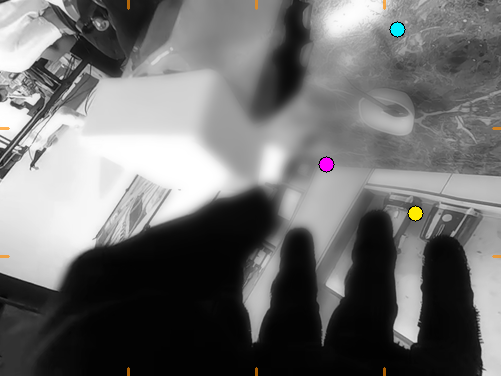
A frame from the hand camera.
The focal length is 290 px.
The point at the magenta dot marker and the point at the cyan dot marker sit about 0.566 m from each other.
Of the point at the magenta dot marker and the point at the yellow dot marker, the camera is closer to the point at the yellow dot marker.
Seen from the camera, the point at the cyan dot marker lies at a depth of 0.348 m.
